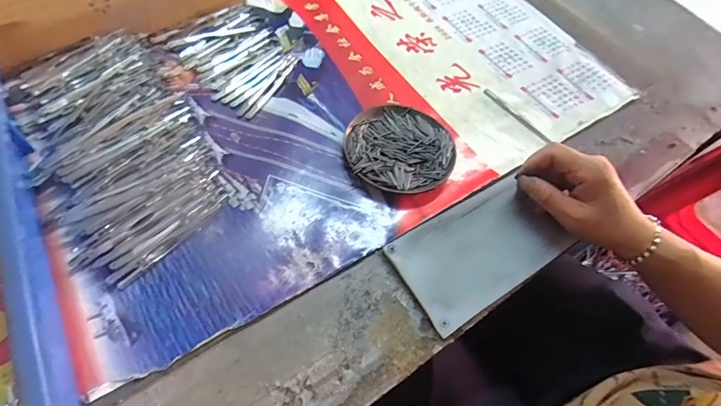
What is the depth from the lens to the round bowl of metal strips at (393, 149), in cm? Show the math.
Edges: (343, 150), (456, 150)
Real size across the view ≈ 12.1 cm
Apparent size = 456 - 343 = 113 px
Focal length ≈ 380 px
Distance = focal length × real size / apparent size = 380 × 12.1 / 113 = 40.7 cm
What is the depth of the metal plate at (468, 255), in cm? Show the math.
Edges: (422, 307), (554, 218)
Real size across the view ≈ 14.9 cm
Apparent size = √((554 - 422)² + (307 - 218)²) = 159 px
Distance = focal length × real size / apparent size = 380 × 14.9 / 159 = 35.6 cm
